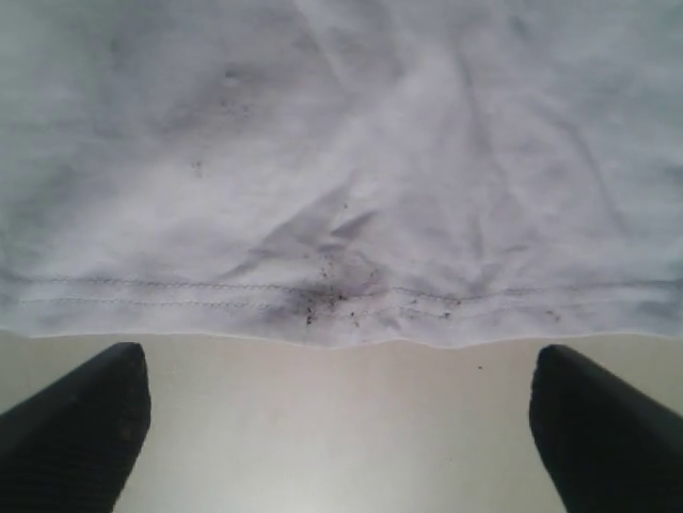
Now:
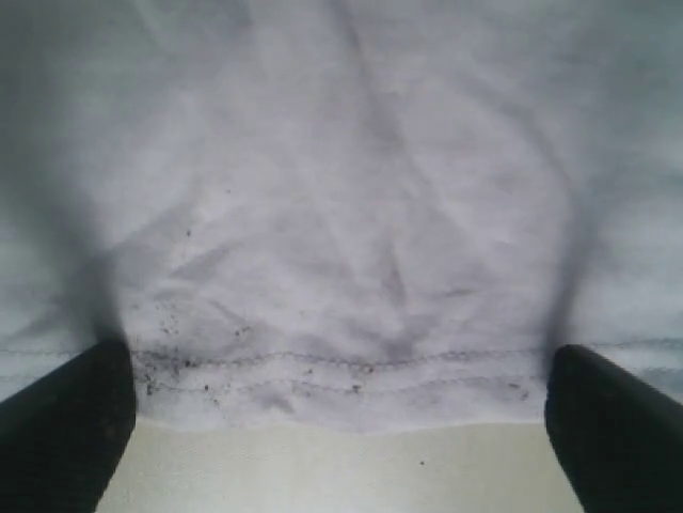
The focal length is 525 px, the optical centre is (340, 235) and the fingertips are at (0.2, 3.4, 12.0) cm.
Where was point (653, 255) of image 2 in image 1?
[652, 223]
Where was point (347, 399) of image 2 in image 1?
[440, 322]
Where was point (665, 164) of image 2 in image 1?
[664, 159]
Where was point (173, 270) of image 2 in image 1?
[332, 231]
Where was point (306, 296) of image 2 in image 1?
[418, 250]
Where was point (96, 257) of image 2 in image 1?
[282, 222]
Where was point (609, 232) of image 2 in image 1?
[623, 207]
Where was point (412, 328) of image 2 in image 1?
[485, 273]
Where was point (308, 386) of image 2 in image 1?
[412, 312]
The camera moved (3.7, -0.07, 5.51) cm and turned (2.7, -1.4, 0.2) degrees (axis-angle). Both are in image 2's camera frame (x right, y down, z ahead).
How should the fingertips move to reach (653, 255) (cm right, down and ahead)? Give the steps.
Same point in image 1: (652, 223)
Lens distortion: small, but the point shifts too little to triangulate reliably
Estimated depth: about 11.8 cm
Right of the camera = (x - centre x) * depth / focal length = (653 - 340) * 11.8 / 525 = 7.0 cm
Down from the camera = (y - centre y) * depth / focal length = (255 - 235) * 11.8 / 525 = 0.4 cm
From the fingertips = (right, down, depth) - fingertips = (7.0, 0.4, 11.8) - (0.2, 3.4, 12.0) = (6.8, -3.0, -0.2) cm
Would the fingertips close on that exact spot? no
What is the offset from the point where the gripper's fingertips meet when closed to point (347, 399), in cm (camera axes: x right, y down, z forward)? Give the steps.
Same point in image 1: (440, 322)
Lens distortion: small
Corrected for the turn = (440, 322) rotated by (-2.7, 1.4, -0.2) degrees = (455, 348)
Disparity in x = 455 - 347 = 108 px
Pixels from centre = 455 - 340 = 115 px
Depth = (focal length * move right - pixels from centre * move ahead) / disparity = (525 * 3.7 - 115 * 5.51) / 108 = (1942.5 - 633.65) / 108 = 1308.85 / 108 = 12.1 cm
Right of the camera = (x - centre x) * depth / focal length = (347 - 340) * 12.1 / 525 = 0.2 cm
Down from the camera = (y - centre y) * depth / focal length = (399 - 235) * 12.1 / 525 = 3.8 cm
From the fingertips = (right, down, depth) - fingertips = (0.2, 3.8, 12.1) - (0.2, 3.4, 12.0) = (0.0, 0.4, 0.1) cm
Would the fingertips close on that exact spot? yes
